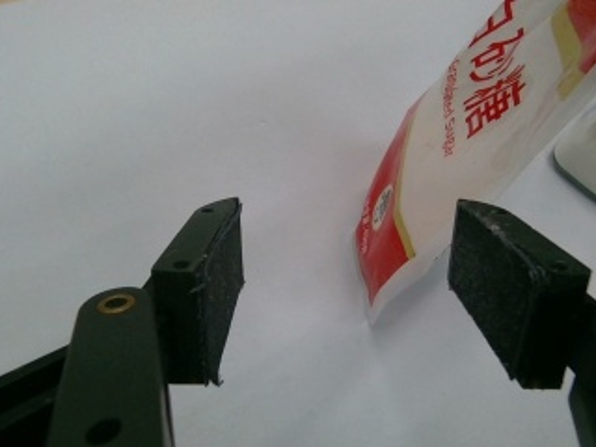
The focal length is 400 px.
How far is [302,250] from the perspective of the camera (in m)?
0.207

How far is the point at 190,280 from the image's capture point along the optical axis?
73 millimetres

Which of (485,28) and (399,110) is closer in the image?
(485,28)

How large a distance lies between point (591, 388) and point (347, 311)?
0.442 feet

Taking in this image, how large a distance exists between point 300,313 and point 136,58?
0.192m

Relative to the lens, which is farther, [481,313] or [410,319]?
[410,319]

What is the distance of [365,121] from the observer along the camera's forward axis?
0.264 meters

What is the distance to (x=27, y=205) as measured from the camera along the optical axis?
0.195 metres

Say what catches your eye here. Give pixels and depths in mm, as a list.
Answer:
- pouch (472,140): 129 mm

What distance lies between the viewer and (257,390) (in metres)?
0.169

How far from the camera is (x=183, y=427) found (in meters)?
0.157

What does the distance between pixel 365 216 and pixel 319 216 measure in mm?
33

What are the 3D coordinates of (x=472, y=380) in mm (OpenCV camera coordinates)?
(83, 74, 188)

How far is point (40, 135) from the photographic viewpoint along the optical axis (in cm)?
21.7

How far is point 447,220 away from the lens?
120mm

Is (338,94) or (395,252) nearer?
(395,252)

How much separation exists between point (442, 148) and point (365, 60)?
0.181 m

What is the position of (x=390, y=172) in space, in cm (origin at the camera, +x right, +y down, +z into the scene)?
(4.0, -2.2, 17.3)
